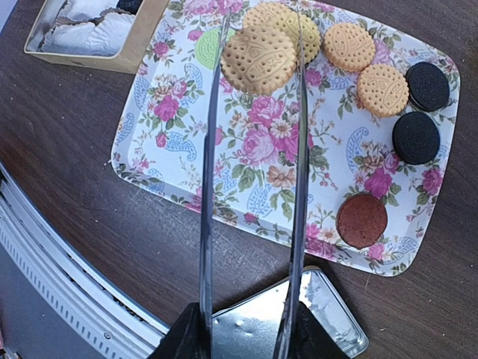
If the image were displayed upside down on a monitor, which of the light green cookie at (210, 46) or the dark red cookie at (362, 221) would a viewer see further up the screen?
The dark red cookie
To hold on to the dark red cookie at (362, 221) with a single half-width crop, which side should I cut away, left or right?
Left
Which is safer from a crop that removes the bottom part of the photo, the dark red cookie at (362, 221) or the orange-yellow cookie at (259, 60)?
The orange-yellow cookie
If this photo were cut into a left photo and a right photo, which one, left or right, would the dark red cookie at (362, 221) mostly be missing from?
Left
